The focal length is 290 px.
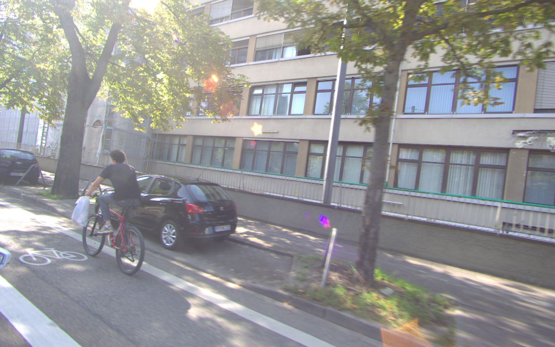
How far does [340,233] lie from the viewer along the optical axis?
28.6 feet

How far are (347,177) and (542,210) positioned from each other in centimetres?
948

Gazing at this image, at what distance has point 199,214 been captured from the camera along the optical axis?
5661mm

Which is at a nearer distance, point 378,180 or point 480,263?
point 378,180

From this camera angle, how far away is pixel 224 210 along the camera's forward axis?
6104 mm

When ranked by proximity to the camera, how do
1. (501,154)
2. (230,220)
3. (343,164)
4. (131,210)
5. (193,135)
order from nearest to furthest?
(131,210)
(230,220)
(501,154)
(343,164)
(193,135)

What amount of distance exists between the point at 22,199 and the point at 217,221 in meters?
7.74

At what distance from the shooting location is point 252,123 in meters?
22.2

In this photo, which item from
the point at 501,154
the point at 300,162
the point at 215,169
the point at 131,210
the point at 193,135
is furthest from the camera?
the point at 193,135

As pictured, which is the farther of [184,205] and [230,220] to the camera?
[230,220]

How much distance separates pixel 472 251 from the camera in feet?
22.8

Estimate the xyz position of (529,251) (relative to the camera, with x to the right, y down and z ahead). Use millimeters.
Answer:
(5646, 1517, 6410)

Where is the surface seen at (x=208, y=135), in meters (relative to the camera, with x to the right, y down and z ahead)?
(-6.07, -3.84, 24.66)

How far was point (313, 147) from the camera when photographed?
19988 millimetres

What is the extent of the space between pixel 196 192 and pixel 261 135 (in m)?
16.2

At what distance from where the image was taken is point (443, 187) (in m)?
15.4

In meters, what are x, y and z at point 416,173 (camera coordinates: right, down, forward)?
(7.92, -0.42, 16.46)

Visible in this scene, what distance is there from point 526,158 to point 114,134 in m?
30.2

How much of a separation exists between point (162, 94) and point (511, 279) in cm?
1162

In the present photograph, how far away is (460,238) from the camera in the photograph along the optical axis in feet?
23.3

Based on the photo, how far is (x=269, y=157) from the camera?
71.0 feet

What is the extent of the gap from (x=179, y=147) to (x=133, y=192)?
24.6 m

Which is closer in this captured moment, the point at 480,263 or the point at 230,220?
the point at 230,220
